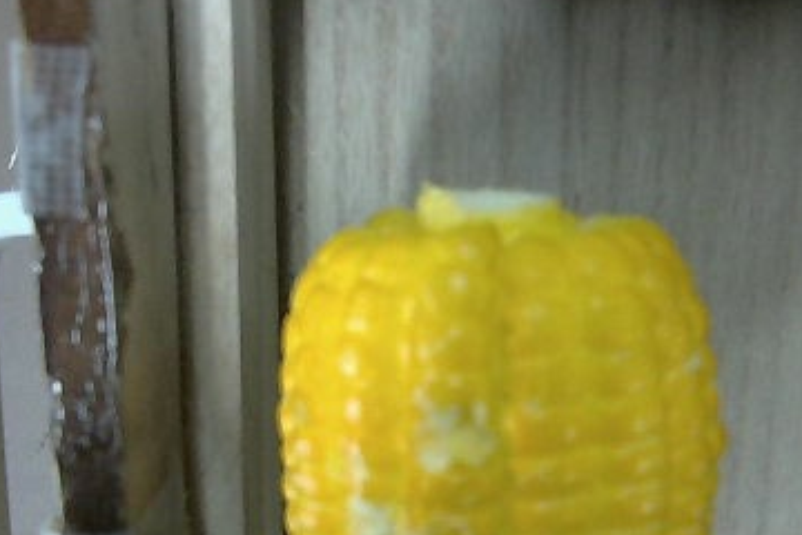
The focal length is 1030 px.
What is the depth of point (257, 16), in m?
0.17
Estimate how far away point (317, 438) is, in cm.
11.5
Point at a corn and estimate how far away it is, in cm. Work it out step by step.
Position in the image: (502, 438)
Edges: (288, 508), (709, 508)
Size in pixels = 709 - 288 = 421 px
Real size: about 4.8 cm
Distance from the camera = focal length * real size / size in pixels = 1030 * 4.8 / 421 = 11.7 cm
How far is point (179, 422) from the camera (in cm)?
15.8
